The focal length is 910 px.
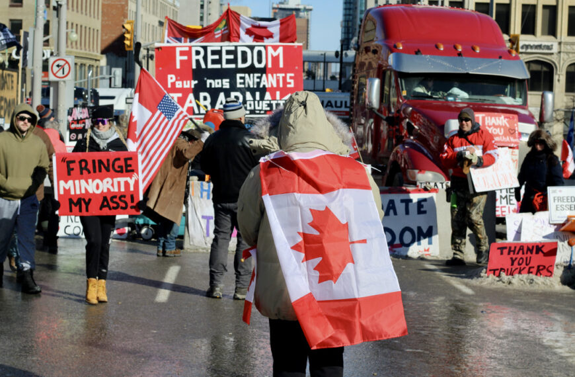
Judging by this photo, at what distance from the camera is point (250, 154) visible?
913cm

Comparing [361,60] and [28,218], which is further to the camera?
[361,60]

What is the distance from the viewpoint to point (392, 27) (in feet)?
53.6

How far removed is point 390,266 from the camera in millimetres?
4430

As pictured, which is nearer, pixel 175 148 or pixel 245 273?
pixel 245 273

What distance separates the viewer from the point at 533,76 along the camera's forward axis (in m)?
70.5

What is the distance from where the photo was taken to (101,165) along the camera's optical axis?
9125mm

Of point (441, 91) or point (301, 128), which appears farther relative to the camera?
point (441, 91)

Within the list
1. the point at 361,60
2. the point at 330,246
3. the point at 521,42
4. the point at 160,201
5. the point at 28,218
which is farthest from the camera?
the point at 521,42

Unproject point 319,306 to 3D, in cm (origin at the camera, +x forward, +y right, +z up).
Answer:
(427, 15, -55)

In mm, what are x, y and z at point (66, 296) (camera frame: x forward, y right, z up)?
(9164, -2219, -1084)

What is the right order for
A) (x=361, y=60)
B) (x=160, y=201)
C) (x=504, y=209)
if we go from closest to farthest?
(x=160, y=201), (x=504, y=209), (x=361, y=60)

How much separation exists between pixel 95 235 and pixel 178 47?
30.3ft

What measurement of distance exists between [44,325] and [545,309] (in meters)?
4.77

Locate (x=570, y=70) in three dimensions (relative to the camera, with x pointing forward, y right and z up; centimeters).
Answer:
(7019, 2177, 907)

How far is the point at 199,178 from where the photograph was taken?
14.9 m

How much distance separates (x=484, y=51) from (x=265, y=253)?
1232 cm

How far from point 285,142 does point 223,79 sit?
525 inches

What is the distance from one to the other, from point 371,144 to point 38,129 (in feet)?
22.8

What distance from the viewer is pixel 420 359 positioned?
22.4 feet

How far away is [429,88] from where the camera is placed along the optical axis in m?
15.5

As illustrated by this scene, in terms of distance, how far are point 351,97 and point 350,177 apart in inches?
591

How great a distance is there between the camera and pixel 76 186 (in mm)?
9047
